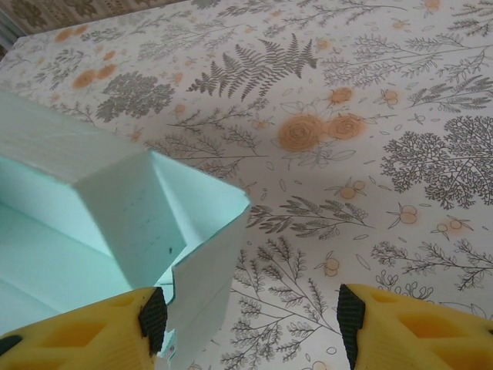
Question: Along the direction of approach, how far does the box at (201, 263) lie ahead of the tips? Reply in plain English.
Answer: The forward offset of the box at (201, 263) from the gripper's fingertips along the gripper's pointing direction is 1.6 cm.

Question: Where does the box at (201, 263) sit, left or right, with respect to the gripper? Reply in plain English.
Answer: To grasp the box at (201, 263), the jaws have to slide left.

